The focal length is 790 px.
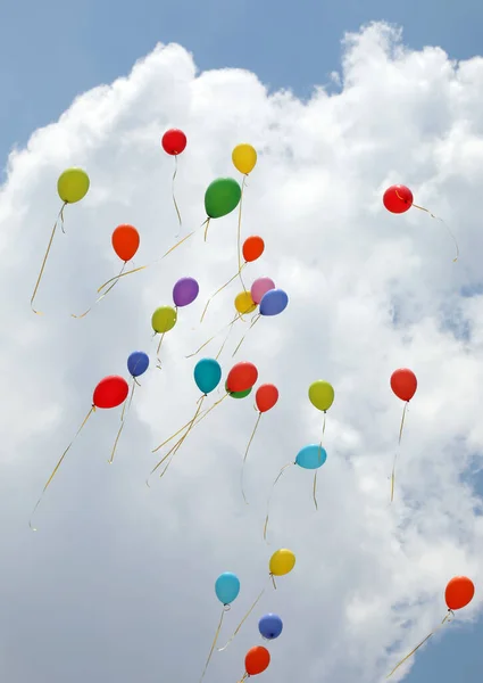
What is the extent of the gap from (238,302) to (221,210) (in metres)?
2.24

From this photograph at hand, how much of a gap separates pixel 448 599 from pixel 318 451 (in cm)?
326

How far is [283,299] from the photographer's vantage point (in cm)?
1419

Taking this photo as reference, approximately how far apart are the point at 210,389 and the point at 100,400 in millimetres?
1854

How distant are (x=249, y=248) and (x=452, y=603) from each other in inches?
282

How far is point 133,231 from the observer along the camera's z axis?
1372 centimetres

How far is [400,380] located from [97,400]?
17.8 ft

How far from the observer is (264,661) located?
14.0m

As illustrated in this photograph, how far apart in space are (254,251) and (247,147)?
1922 millimetres

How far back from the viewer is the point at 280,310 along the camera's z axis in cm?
1429

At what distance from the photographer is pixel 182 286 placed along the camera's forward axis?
46.5 ft

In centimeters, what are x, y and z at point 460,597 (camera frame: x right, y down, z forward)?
(359, 417, 1296)

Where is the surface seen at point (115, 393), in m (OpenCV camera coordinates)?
(-2.13, 0.87, 13.38)

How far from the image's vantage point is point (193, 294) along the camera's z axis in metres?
14.3

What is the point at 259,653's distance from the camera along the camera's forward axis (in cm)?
1392

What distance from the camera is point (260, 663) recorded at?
13914mm

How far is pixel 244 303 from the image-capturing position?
1489 centimetres

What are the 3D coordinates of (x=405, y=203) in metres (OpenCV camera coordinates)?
(2.79, -2.36, 13.53)
